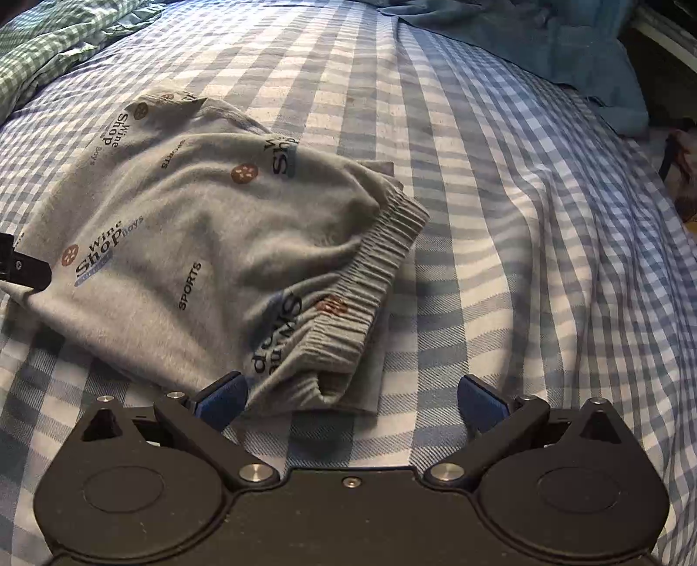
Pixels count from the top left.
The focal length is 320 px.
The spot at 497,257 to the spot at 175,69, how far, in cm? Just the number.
44.3
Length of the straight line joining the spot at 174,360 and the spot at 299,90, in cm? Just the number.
29.7
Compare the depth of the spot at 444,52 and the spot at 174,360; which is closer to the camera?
spot at 174,360
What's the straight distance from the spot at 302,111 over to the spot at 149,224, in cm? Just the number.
18.8
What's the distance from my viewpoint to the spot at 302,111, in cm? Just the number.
27.3
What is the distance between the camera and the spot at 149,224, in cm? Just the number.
16.6
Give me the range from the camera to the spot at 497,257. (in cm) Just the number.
20.9
